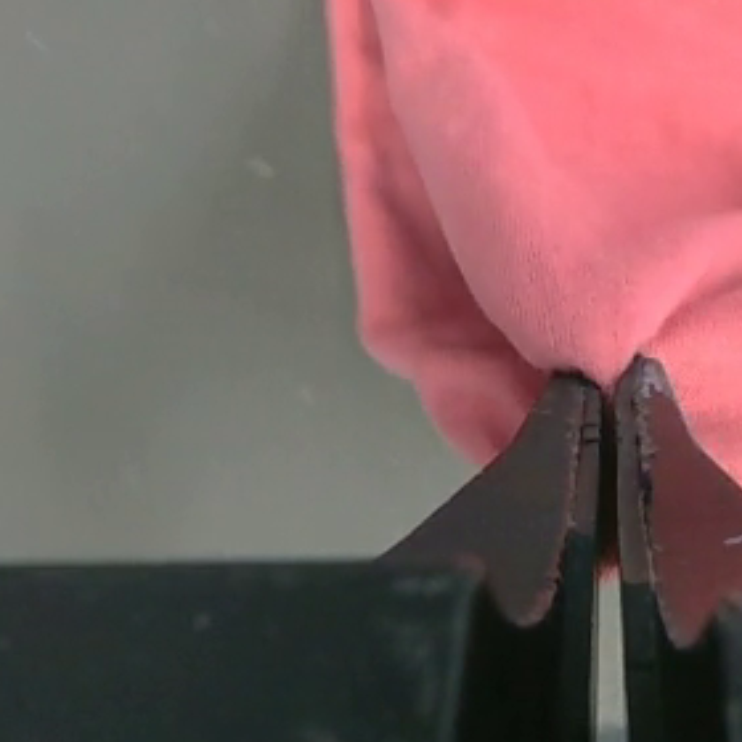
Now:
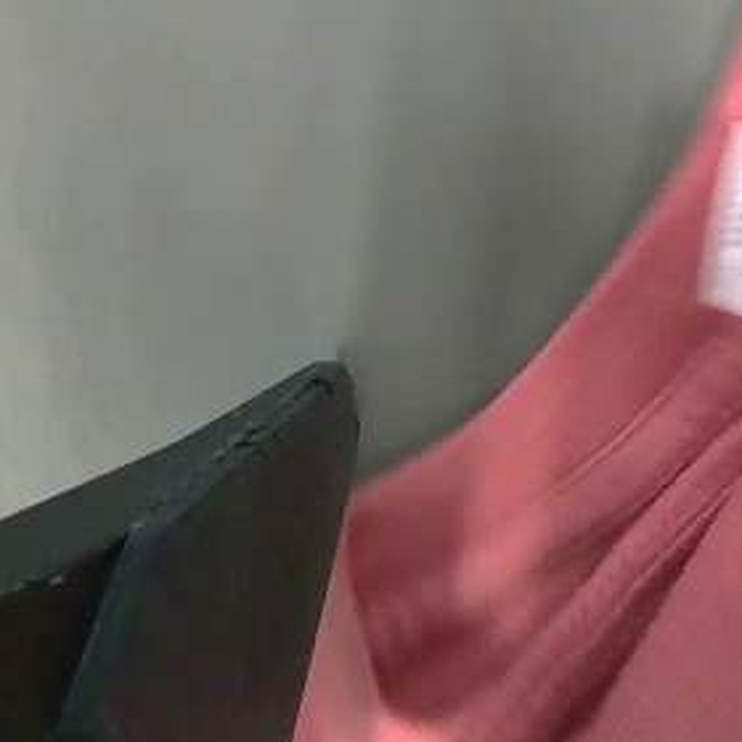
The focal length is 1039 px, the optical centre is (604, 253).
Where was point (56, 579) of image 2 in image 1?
on the gripper
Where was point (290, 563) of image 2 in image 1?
on the gripper
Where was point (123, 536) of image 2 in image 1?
on the gripper
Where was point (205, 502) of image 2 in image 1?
on the gripper
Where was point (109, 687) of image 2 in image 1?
on the gripper
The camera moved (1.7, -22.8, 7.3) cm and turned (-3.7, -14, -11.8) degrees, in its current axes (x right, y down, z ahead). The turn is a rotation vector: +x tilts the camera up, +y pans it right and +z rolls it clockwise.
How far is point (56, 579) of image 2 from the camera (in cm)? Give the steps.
Same point in image 1: it moves with the camera, so can't triangulate
Estimated depth ≈ 7.3 cm
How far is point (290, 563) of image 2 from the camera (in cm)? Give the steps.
Same point in image 1: it moves with the camera, so can't triangulate
Estimated depth ≈ 12.0 cm
